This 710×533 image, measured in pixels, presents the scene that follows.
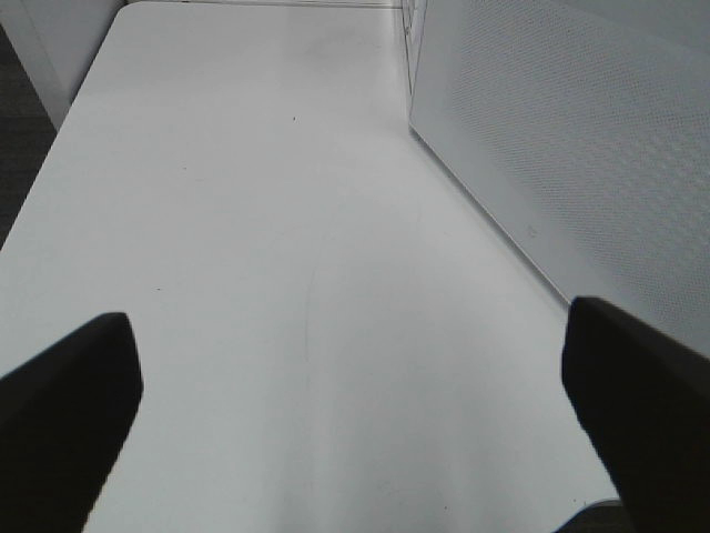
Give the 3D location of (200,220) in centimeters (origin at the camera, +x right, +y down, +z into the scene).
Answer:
(-13.1, -1.9, 47.2)

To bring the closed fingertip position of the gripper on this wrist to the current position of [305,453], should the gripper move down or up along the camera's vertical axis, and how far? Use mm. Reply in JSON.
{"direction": "down", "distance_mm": 103}

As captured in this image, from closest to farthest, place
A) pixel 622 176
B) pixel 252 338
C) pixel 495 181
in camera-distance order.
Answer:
pixel 622 176
pixel 252 338
pixel 495 181

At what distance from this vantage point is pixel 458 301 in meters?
0.427

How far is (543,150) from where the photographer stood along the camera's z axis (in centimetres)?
38.4

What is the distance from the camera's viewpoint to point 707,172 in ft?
0.919

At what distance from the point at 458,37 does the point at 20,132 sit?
172.4cm

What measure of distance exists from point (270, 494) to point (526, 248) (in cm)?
26.4

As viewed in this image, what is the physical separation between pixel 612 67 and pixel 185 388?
1.093 ft

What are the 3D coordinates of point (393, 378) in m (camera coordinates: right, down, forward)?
(0.028, 0.095, 0.384)

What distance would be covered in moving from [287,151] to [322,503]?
0.318 metres

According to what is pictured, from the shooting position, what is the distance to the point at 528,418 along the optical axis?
14.55 inches

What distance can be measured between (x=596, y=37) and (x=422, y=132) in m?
0.228

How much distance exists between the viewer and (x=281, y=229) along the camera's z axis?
0.468 m

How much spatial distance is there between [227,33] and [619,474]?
658mm

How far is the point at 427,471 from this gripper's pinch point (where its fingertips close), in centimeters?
25.5

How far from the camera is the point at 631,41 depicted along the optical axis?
0.965ft

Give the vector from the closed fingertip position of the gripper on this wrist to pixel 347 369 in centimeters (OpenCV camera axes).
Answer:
(-0.4, 5.8, 26.7)

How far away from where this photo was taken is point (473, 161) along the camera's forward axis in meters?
0.467

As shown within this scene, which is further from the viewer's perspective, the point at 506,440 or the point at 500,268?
the point at 500,268

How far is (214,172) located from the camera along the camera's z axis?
510 millimetres

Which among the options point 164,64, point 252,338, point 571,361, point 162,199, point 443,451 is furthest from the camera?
point 164,64

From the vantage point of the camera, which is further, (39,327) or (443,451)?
(39,327)

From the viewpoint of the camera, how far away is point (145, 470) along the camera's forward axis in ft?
1.121

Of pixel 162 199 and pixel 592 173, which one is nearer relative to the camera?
pixel 592 173

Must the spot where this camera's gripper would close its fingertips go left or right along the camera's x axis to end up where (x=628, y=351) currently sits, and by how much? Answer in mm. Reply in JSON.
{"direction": "right", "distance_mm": 49}

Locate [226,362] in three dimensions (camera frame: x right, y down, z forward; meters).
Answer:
(-0.089, 0.085, 0.388)
